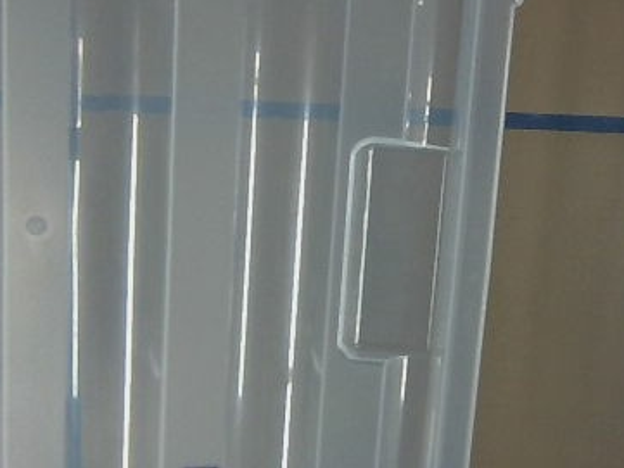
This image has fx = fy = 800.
> Give the depth of point (187, 316) relative to the camera. Round it.
about 0.51m
> Point (196, 318) — depth? Round it.
about 0.51m
> In this picture, how far from the camera is point (229, 463)? Round it.
about 0.53m
> In this picture, how far from the camera is point (538, 178)? Round it.
about 0.48m
> How far off is point (325, 277) from whoever took this picture? Round it.
about 0.50m
> What is the depth value of point (139, 104)? Round it.
about 0.48m
